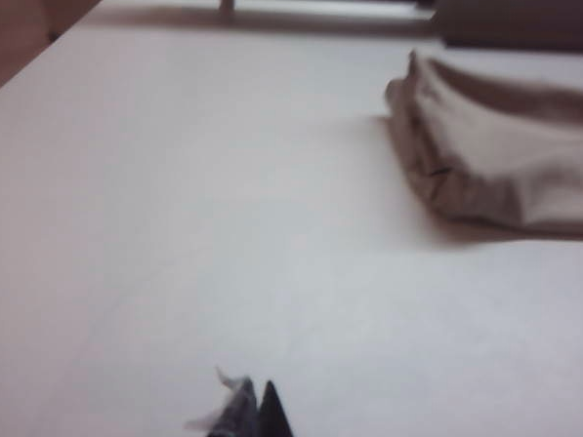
Which has the larger depth value, the spot at <377, 64> or the spot at <64, 403>? Tell me briefly.
The spot at <377, 64> sits farther back.

Quick sanity check: the spot at <478, 400> more than 30 centimetres out from the camera? (yes/no)
No

Say how far the spot at <377, 64> is from the spot at <150, 412>. (Unit: cm) Round it. Tell me briefly.
Roughly 48 centimetres in a straight line.

Where along the depth axis is the spot at <38, 192>, counting from the camera in cm? Round it. Tell me briefly.
It's roughly 34 centimetres from the lens.

How distant is the spot at <38, 192> from the spot at <573, 366> in cm? Round it. Tell me briefly.
That's roughly 37 centimetres.

What's the z-distance of the spot at <573, 366> from the camera in cm? Round it. Tell me briefly.
Roughly 24 centimetres from the viewpoint.

What depth would a depth sensor at the camera report for the spot at <150, 412> in cm? Round it. Tell me briefly.
Around 22 centimetres.

